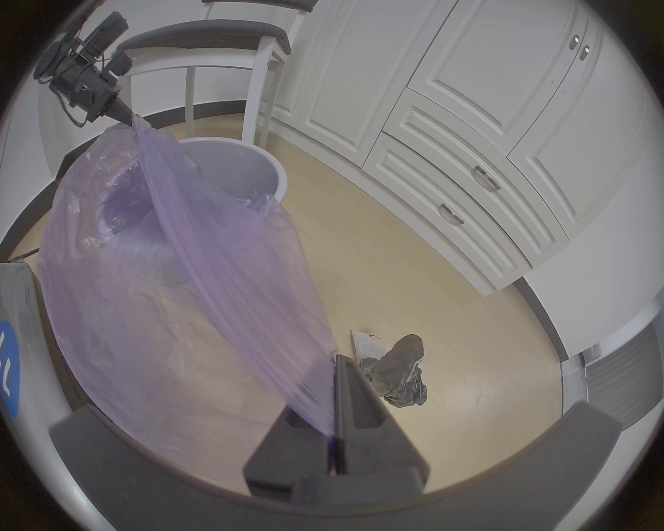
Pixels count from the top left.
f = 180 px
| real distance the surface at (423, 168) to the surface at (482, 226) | 0.308 metres. |
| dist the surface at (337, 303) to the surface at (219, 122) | 1.181 metres. |
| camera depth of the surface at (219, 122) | 0.752 metres. |
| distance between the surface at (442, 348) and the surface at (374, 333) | 0.237 metres. |
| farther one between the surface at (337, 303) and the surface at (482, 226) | The surface at (482, 226). |
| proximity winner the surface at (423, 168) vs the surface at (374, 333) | The surface at (374, 333). |
